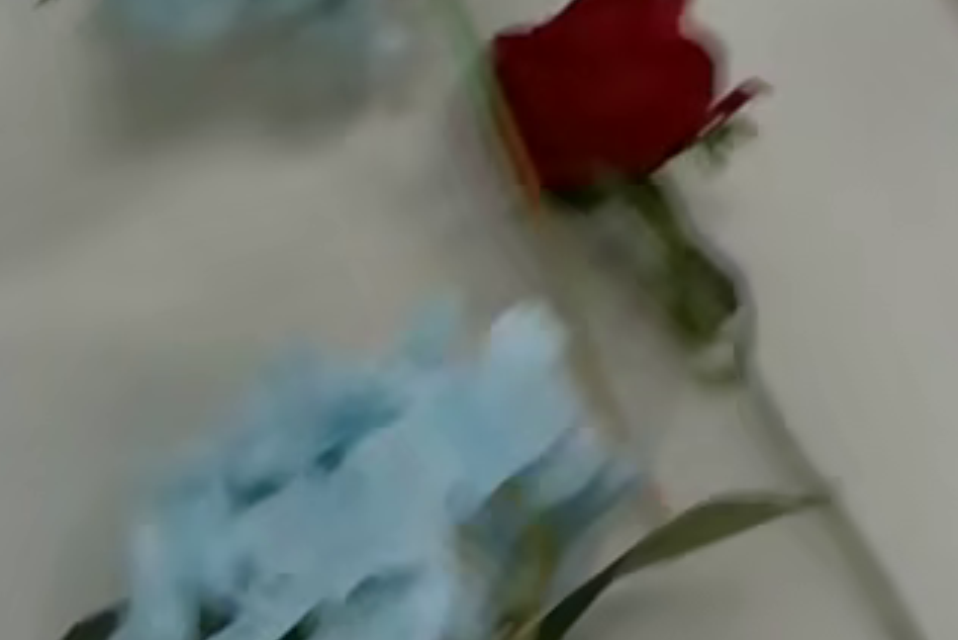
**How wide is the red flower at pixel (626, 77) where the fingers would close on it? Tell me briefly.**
Maybe 6.5 cm.

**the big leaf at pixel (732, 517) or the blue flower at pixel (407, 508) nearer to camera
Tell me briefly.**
The blue flower, I think.

